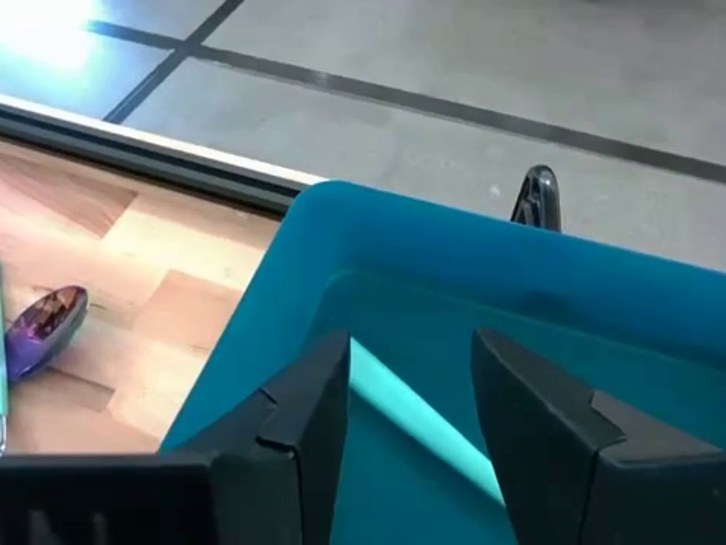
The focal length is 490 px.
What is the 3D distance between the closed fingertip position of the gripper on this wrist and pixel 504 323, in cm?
16.5

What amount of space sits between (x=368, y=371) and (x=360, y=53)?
1726 mm

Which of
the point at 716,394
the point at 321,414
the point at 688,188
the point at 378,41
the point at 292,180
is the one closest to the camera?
the point at 321,414

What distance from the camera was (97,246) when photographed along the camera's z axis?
31.0cm

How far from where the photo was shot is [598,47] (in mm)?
1700

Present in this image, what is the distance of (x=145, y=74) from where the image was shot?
1740 mm

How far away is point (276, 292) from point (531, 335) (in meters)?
0.133

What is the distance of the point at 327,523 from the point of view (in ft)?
0.260

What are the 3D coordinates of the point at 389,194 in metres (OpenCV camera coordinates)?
(0.013, -0.036, 0.230)

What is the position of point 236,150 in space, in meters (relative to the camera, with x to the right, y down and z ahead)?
(-0.384, -0.372, 1.517)

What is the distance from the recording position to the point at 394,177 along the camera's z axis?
1.423m

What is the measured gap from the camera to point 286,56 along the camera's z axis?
178.0 cm

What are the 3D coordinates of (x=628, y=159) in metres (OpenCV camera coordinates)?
(0.776, -0.329, 1.411)

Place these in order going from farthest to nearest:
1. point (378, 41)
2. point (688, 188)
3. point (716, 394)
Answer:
1. point (378, 41)
2. point (688, 188)
3. point (716, 394)

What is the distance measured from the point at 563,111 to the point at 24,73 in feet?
6.133

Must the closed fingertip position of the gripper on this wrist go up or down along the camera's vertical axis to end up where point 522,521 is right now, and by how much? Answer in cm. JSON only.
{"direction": "down", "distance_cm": 2.3}

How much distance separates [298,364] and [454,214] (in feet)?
0.509

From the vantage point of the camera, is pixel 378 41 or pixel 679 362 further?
pixel 378 41

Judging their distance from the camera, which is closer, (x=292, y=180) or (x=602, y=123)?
(x=292, y=180)

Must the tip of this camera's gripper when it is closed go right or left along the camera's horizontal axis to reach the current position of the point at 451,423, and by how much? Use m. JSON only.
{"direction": "right", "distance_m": 0.029}

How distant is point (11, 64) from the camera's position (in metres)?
1.819

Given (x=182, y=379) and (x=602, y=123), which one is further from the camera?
(x=602, y=123)

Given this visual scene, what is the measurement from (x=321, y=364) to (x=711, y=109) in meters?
1.868

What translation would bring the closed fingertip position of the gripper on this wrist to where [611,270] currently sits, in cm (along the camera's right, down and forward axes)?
(9.8, -1.9, 10.8)

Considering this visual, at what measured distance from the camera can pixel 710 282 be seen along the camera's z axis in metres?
0.202

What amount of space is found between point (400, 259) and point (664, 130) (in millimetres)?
1558

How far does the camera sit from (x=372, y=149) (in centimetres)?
149.1
